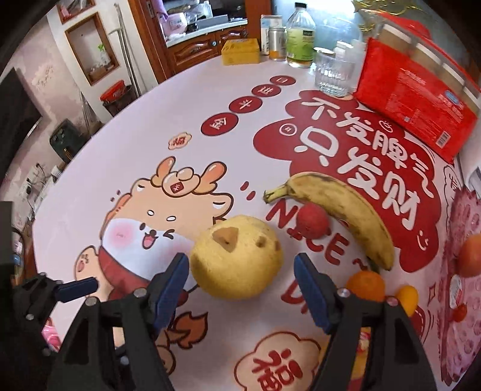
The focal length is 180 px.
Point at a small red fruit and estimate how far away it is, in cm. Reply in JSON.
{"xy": [313, 220], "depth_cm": 15.7}
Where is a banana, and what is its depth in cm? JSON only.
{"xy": [340, 207], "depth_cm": 15.7}
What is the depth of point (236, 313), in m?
0.15
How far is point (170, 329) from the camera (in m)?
0.15
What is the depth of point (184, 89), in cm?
35.0
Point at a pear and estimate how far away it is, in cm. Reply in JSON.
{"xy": [237, 262], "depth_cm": 11.8}
